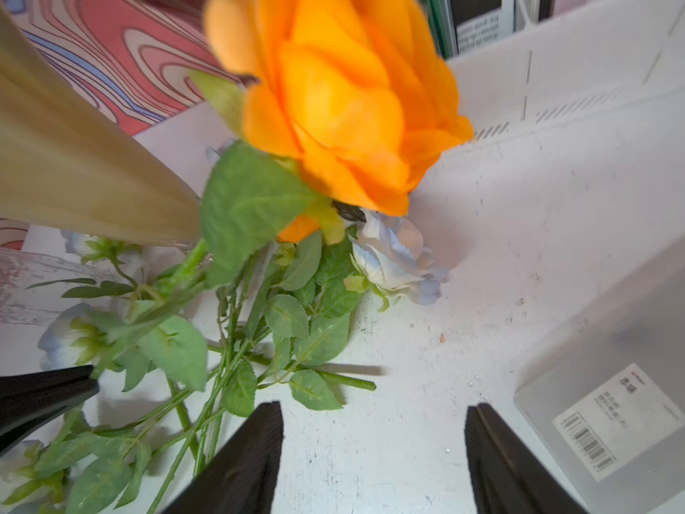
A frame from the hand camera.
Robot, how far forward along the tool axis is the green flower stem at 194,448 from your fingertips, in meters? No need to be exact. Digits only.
0.11

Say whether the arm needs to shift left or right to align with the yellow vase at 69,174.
left

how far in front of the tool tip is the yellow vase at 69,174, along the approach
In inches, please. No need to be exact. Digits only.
6

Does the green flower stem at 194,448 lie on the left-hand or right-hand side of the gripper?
left

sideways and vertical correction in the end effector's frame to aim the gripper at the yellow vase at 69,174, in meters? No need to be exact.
0.22 left, 0.05 up

